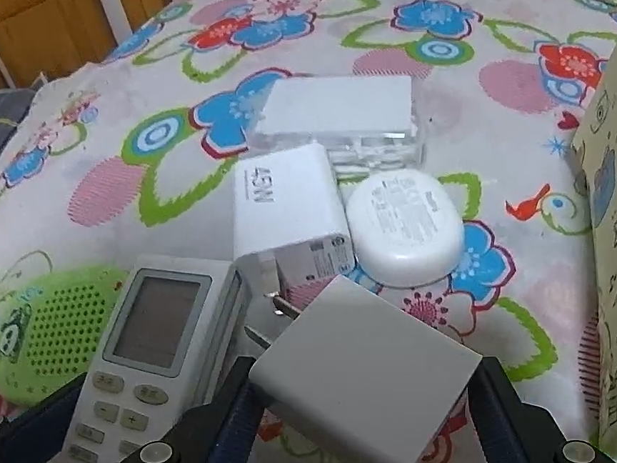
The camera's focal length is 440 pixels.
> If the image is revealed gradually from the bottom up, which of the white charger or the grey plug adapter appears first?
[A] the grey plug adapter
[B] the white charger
A
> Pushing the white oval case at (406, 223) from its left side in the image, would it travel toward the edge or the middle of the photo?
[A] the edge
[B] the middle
A
